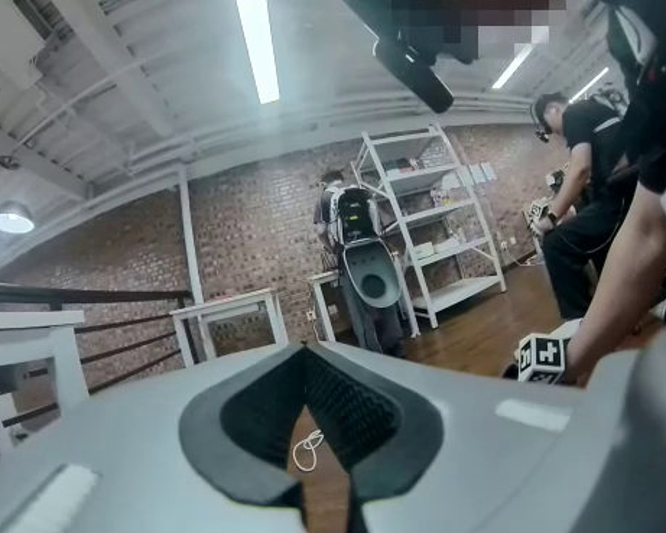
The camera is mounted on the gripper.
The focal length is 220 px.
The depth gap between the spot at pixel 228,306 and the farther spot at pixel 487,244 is 3.6 feet.
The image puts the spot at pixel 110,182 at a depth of 6.8 feet.
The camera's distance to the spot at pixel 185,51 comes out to 3.7 feet.
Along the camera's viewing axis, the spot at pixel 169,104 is 5.2 feet out.
